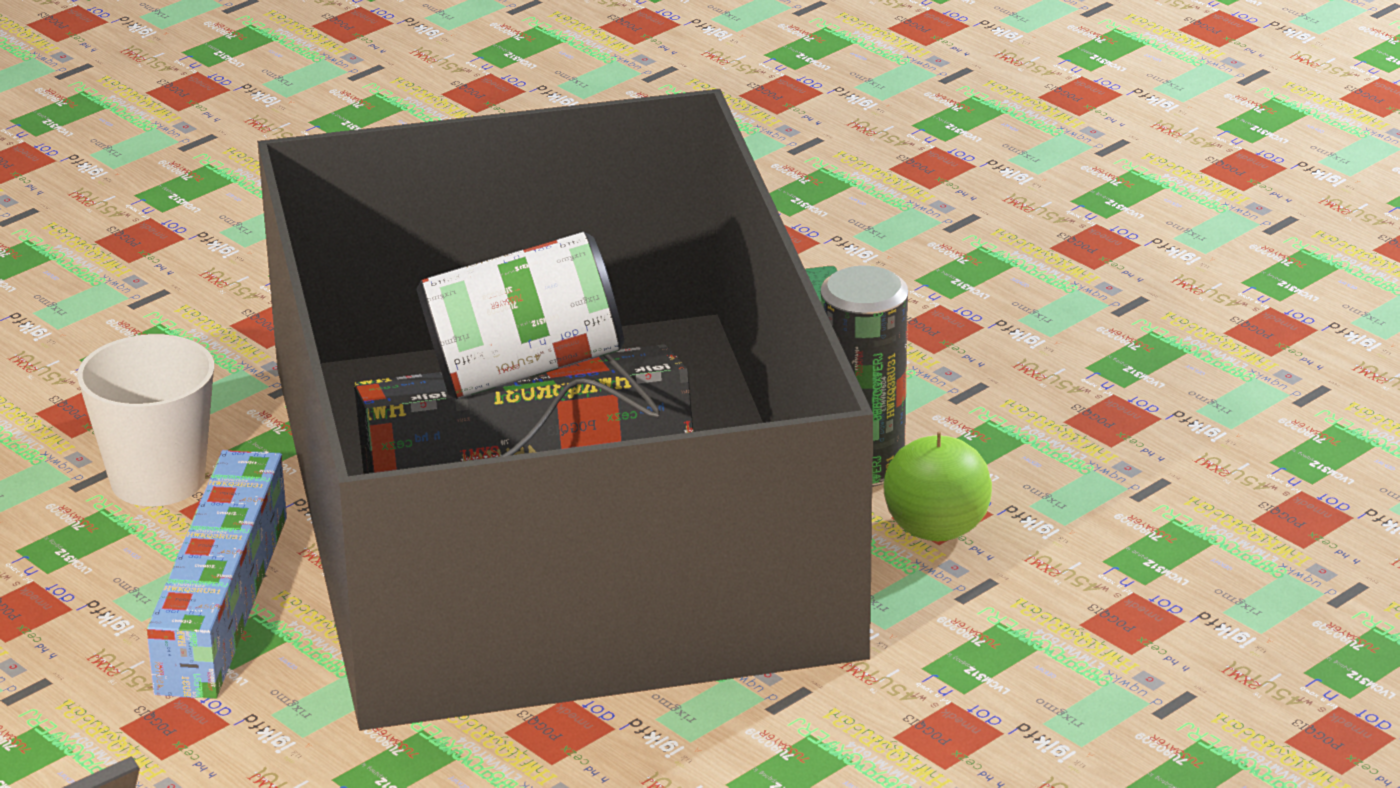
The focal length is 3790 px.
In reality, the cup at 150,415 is 7 centimetres wide.
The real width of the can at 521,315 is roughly 7 centimetres.
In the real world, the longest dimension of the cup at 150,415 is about 11 centimetres.
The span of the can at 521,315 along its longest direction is 11 centimetres.
